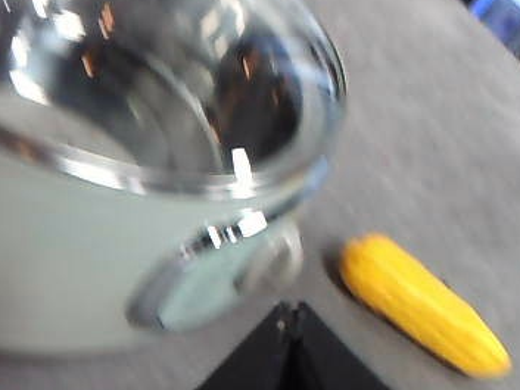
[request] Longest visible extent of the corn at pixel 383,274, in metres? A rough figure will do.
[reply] 0.14 metres.
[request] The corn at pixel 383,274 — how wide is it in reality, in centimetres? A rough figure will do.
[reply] 4 centimetres.
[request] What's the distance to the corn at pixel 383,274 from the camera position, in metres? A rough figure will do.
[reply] 0.44 metres.
